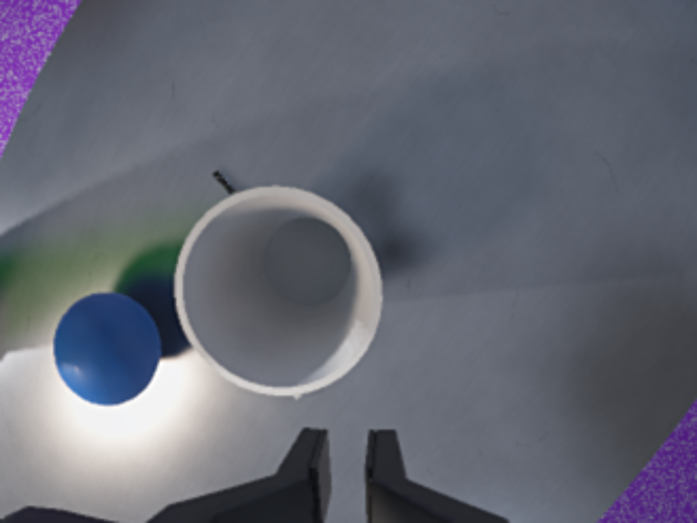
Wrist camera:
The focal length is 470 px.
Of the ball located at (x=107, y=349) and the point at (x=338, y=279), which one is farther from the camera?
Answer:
The point at (x=338, y=279).
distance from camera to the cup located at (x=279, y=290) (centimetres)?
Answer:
25.2 cm.
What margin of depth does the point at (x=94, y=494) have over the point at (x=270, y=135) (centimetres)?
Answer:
4.0 cm.
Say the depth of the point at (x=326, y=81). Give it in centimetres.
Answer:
23.9 cm.
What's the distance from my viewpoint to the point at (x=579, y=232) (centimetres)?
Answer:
24.3 cm.
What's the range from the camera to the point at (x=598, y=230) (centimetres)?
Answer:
24.2 cm.
